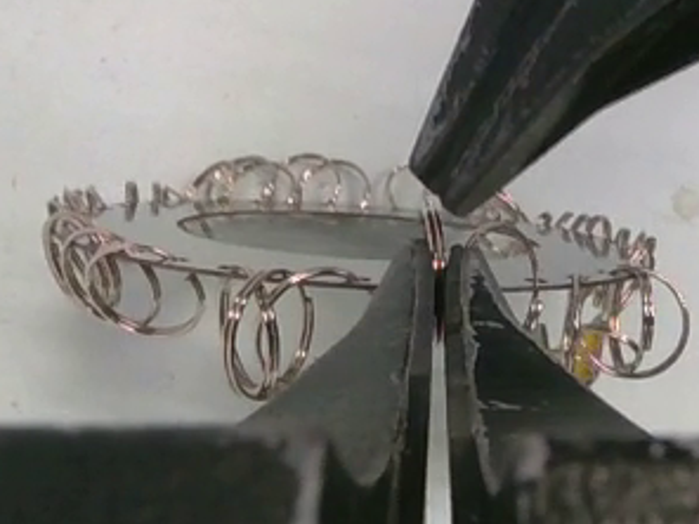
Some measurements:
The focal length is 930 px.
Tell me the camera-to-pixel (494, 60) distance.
~12.2 cm
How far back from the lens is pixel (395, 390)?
~9.0 cm
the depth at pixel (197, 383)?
~26.8 cm
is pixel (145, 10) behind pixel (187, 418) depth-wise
Yep
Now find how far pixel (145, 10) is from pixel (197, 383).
~13.8 cm
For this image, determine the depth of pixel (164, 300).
~27.9 cm
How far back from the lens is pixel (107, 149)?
~30.0 cm
